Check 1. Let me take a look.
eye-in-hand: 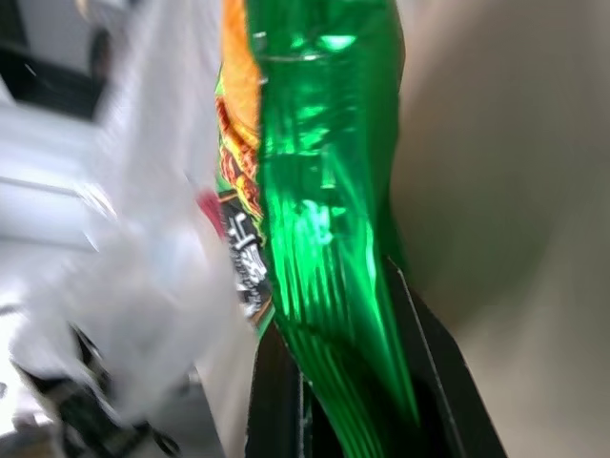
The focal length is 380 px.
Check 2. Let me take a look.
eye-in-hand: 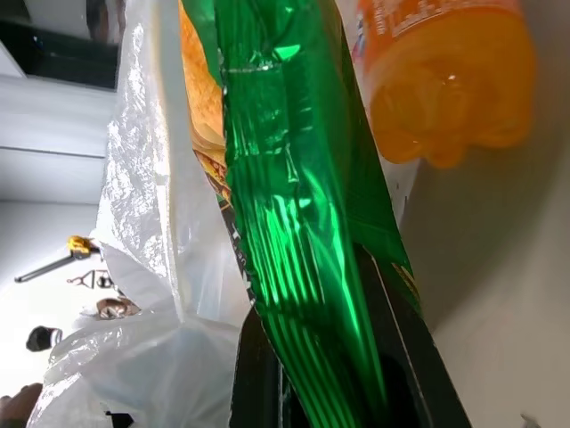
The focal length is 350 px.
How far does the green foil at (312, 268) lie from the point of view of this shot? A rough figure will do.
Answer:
0.06 metres
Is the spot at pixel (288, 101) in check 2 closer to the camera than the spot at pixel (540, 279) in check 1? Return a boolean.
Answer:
True
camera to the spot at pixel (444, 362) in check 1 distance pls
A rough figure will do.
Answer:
0.06 metres
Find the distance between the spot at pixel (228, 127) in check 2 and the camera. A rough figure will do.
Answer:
0.06 metres
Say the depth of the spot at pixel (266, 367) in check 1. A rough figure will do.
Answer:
0.06 metres
